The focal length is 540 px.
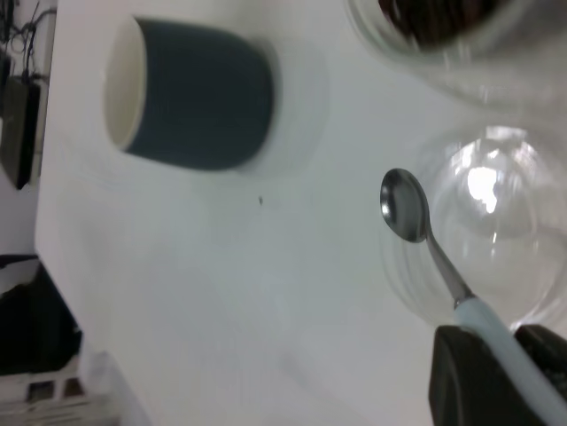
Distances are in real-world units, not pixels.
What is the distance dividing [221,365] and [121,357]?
0.709ft

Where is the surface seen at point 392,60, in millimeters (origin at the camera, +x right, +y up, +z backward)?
(57, 79, -271)

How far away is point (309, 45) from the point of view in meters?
0.33

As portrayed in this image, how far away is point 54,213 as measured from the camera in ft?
2.76

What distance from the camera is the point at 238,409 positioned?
0.39m

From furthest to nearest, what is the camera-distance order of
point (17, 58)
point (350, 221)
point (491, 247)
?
point (17, 58) > point (350, 221) > point (491, 247)

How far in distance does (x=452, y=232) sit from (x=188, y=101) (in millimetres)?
170

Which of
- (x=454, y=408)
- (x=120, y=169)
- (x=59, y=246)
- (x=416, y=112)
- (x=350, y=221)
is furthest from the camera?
(x=59, y=246)

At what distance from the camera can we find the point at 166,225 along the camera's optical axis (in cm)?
49.6

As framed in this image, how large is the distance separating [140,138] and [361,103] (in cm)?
13.0

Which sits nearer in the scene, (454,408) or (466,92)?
(454,408)

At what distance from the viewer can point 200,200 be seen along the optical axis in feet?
1.45

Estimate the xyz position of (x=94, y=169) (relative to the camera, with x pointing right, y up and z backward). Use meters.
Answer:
(-0.232, 0.061, -0.682)

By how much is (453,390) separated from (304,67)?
26.0 cm

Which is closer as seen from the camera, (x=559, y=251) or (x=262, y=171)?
(x=559, y=251)

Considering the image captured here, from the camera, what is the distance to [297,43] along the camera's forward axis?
33.6cm

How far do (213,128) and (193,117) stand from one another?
16 mm

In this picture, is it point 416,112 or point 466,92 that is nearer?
point 466,92

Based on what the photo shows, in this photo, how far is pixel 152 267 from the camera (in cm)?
52.0

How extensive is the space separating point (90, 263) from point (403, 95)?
524mm

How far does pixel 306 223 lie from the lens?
32.8cm

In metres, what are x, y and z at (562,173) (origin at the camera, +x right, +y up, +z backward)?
(0.105, 0.017, -0.202)

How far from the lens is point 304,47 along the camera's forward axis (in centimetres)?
33.1
